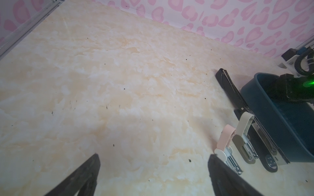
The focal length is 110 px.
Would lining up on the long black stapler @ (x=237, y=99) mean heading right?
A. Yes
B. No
A.
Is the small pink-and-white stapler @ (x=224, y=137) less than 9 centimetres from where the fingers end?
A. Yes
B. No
B.
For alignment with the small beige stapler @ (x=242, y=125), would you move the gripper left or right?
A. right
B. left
A.
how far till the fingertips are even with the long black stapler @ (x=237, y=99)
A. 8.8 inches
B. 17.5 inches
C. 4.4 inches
A.
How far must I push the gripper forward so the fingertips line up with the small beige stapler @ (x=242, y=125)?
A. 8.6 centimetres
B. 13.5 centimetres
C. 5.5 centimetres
B.
